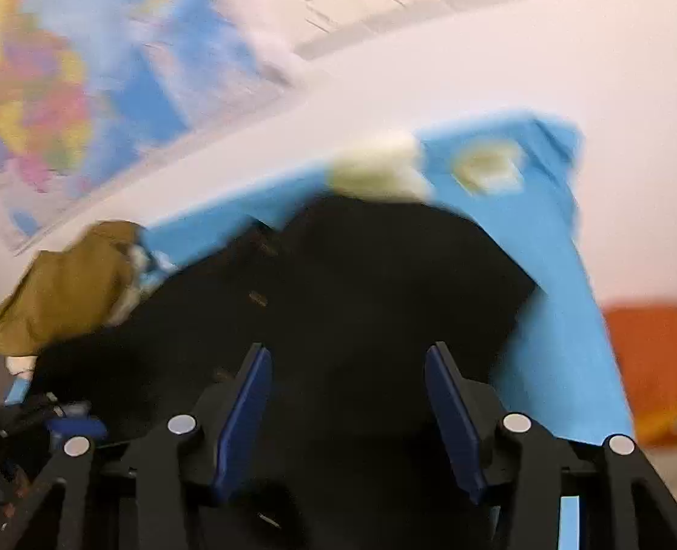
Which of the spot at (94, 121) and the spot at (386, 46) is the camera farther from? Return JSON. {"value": "spot at (94, 121)"}
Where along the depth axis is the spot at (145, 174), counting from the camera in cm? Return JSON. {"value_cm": 50.7}
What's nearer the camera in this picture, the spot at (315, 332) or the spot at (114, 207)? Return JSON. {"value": "spot at (315, 332)"}
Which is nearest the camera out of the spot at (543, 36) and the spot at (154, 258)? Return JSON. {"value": "spot at (543, 36)"}
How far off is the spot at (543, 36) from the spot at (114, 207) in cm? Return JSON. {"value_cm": 68.6}
